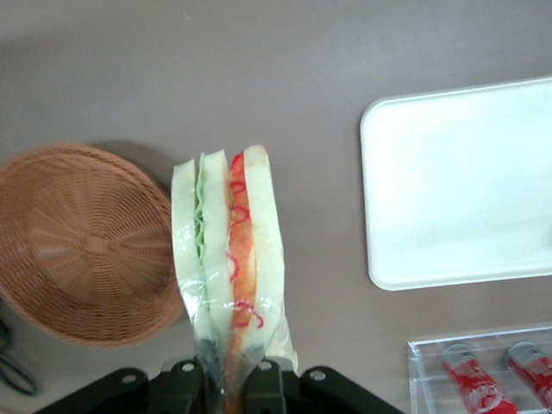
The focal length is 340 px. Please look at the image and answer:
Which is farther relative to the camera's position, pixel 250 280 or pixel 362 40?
pixel 362 40

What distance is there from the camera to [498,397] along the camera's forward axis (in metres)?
0.42

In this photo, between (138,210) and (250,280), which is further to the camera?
(138,210)

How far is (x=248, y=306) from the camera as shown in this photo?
0.410ft

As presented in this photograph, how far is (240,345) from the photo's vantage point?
12.0cm

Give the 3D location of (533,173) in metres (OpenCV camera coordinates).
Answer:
(0.332, -0.049, 0.432)

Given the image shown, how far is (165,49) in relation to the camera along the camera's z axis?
16.36 inches

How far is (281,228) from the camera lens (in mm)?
471

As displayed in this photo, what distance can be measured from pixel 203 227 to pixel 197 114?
0.34m

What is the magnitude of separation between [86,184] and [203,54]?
0.24 m

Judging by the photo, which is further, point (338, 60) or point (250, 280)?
point (338, 60)

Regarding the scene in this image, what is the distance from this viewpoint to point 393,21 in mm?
395

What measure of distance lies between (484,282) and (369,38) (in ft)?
1.21

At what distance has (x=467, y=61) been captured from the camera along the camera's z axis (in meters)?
0.40

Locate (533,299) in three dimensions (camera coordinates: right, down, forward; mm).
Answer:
(369, 128, 481)

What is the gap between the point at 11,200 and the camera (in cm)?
45.1

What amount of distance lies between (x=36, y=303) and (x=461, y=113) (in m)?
0.64

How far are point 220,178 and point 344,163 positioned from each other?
0.32 m

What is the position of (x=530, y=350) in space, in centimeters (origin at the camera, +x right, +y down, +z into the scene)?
(36.9, 20.3, 48.7)

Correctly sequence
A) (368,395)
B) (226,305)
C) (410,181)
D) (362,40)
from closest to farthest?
1. (368,395)
2. (226,305)
3. (362,40)
4. (410,181)

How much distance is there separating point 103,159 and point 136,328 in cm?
24.1

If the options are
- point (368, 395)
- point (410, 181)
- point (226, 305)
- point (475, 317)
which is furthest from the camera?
point (475, 317)

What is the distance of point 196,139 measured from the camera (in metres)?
0.44
